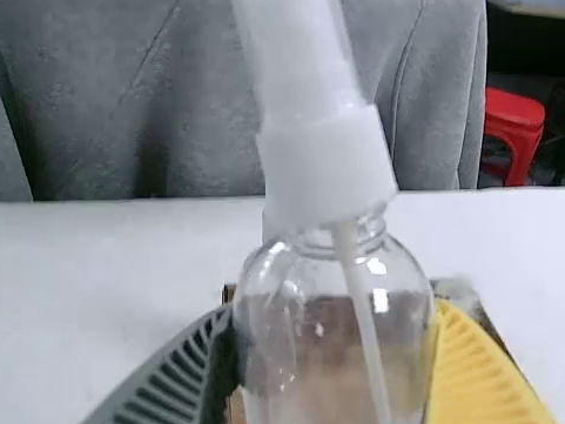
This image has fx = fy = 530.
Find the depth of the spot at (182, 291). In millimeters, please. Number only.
371

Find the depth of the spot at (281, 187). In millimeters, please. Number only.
94

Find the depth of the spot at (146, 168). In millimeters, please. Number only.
473

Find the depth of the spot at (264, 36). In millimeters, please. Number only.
88

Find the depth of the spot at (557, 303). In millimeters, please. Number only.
405

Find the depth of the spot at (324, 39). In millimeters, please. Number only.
87

